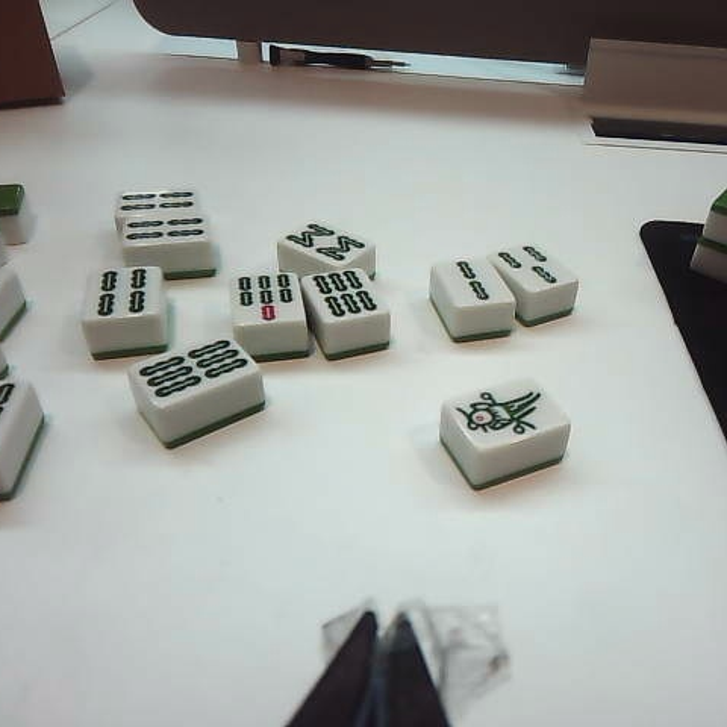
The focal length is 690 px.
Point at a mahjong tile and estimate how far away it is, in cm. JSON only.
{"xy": [197, 390], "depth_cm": 26.9}
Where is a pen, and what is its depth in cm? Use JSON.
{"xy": [280, 56], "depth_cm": 67.9}
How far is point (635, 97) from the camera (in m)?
0.653
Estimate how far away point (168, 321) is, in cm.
33.9
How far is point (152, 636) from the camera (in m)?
0.213
